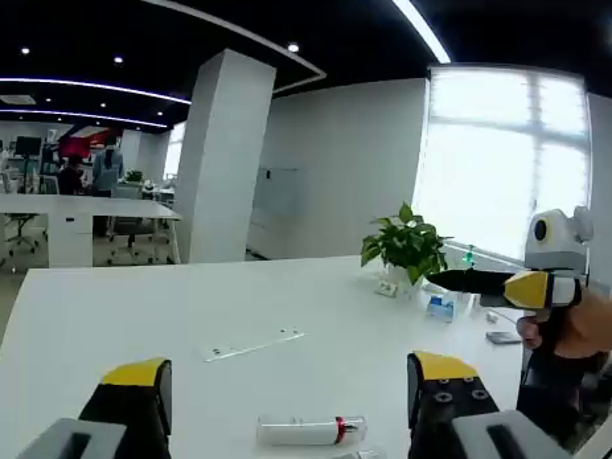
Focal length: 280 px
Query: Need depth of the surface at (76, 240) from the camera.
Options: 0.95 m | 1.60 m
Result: 1.60 m
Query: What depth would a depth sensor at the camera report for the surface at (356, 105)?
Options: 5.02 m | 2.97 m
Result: 2.97 m
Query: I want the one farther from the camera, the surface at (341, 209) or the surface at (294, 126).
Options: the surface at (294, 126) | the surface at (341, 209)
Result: the surface at (294, 126)
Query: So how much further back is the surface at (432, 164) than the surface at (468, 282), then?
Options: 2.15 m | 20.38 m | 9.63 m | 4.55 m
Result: 2.15 m
